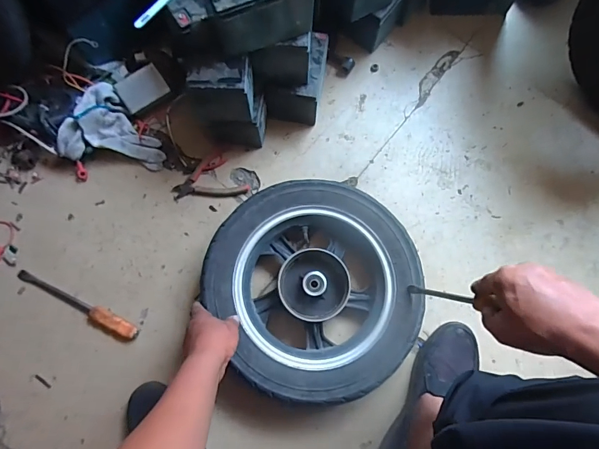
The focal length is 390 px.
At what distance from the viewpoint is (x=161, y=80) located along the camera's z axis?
76.2 cm

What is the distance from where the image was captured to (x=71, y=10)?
66.2 cm

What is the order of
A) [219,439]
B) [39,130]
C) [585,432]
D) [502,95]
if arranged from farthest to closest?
[502,95]
[39,130]
[219,439]
[585,432]

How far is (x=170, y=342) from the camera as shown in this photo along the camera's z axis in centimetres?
69.3

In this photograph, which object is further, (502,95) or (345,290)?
(502,95)

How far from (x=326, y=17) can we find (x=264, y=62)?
26.3cm

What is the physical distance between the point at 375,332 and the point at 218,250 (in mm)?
292

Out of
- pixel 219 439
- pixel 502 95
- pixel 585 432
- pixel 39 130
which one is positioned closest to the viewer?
pixel 585 432

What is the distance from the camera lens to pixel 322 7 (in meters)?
0.822

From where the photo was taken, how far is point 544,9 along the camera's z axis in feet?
2.814

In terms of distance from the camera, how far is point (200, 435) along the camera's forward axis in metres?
0.396

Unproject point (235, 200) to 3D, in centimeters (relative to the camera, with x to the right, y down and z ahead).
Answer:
(-12.5, -4.7, 76.5)

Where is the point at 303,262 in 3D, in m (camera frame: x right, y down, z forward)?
(0.007, 0.069, 0.698)

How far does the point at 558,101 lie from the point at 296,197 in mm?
618

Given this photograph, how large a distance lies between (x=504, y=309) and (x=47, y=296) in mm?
738

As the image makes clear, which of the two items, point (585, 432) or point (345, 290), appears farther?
point (345, 290)

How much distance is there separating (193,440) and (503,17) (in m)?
0.988

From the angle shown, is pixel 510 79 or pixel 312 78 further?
pixel 510 79

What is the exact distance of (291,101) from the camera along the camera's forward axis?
0.744 meters

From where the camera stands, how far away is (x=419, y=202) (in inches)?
30.23

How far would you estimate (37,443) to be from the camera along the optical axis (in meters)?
0.647

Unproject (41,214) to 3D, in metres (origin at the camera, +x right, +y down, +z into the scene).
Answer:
(-0.489, -0.019, 0.741)

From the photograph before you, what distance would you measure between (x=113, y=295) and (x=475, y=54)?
0.885 meters
